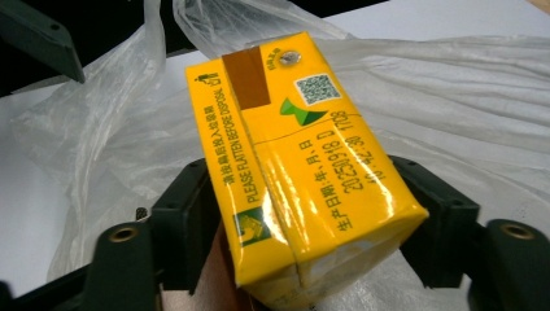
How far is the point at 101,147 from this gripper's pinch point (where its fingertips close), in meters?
0.09

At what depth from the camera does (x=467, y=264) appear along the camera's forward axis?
2.52 inches

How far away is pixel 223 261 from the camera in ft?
0.33

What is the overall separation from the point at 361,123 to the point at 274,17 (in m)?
0.09

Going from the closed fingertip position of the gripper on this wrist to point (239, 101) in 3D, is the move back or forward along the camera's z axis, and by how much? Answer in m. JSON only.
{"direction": "back", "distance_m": 0.040}

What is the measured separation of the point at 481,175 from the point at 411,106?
0.06 meters

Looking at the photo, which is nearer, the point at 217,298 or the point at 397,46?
the point at 217,298

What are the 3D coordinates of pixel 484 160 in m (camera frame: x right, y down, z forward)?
(0.133, 0.003, 0.177)

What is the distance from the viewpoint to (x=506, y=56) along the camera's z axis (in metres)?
0.23

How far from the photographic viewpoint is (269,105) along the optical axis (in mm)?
71

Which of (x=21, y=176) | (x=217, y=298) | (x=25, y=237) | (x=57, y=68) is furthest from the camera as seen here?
(x=21, y=176)

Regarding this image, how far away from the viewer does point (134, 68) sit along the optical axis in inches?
5.44

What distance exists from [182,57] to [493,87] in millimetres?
251

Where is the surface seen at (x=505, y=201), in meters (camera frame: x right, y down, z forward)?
(0.136, 0.027, 0.165)

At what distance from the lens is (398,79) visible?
221 millimetres

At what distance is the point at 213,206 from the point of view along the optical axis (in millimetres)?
80

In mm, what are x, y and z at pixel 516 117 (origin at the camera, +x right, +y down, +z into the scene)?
(167, -26, 193)

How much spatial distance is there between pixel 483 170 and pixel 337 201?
168 millimetres

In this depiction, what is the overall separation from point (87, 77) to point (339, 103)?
0.424 feet

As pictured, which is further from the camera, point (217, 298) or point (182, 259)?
point (217, 298)

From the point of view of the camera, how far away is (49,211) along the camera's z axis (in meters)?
0.18

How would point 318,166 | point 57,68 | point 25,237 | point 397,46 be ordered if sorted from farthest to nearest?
point 397,46
point 25,237
point 57,68
point 318,166

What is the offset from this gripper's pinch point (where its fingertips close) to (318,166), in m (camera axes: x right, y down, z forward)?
(0.001, -0.004, -0.052)

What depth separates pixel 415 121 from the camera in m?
0.20

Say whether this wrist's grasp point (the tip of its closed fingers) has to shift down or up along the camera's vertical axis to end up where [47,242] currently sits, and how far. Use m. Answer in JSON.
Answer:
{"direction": "down", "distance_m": 0.046}

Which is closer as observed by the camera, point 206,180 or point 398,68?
point 206,180

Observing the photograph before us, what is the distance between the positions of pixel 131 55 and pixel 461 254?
15.5 centimetres
